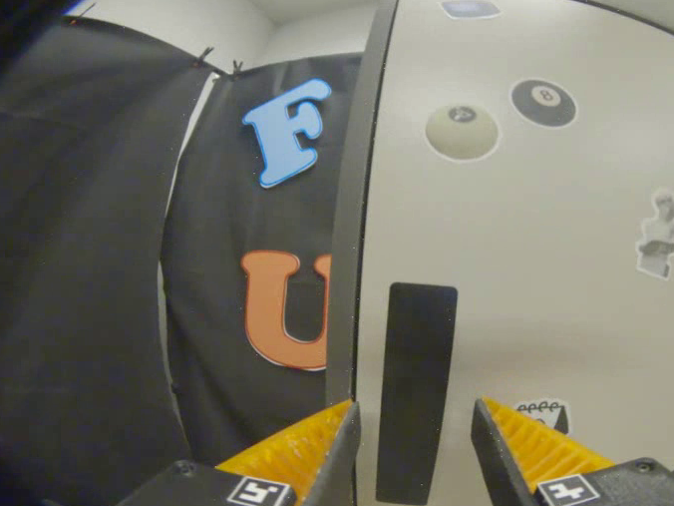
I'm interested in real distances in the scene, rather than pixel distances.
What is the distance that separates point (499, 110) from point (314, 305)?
0.615 m

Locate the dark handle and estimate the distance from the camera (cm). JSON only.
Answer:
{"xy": [415, 393], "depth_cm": 14.9}

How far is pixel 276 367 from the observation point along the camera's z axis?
0.709 meters

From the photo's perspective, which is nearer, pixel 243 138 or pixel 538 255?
pixel 538 255

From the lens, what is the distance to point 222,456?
722 millimetres

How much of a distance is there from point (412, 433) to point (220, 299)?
729mm

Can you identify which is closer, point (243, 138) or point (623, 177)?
point (623, 177)

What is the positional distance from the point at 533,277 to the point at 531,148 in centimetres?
8.3

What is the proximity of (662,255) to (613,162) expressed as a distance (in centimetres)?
7.1

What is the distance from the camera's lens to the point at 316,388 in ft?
2.189

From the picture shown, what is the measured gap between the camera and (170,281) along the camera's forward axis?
0.855m

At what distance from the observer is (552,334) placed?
0.434 ft

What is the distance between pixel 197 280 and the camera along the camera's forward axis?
82.2 centimetres

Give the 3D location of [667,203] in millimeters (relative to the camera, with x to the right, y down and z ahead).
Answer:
(192, -44, 118)

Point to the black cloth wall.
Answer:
(78, 263)

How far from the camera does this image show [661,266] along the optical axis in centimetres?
11.6

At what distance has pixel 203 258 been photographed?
0.832m

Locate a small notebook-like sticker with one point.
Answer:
[544,412]

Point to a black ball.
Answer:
(544, 103)

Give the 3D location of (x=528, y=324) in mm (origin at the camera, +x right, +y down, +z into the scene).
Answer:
(94, 40, 137)

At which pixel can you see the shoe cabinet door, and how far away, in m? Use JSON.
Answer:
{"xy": [605, 332], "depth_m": 0.122}

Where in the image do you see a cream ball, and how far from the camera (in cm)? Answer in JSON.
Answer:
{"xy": [462, 131], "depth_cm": 16.0}
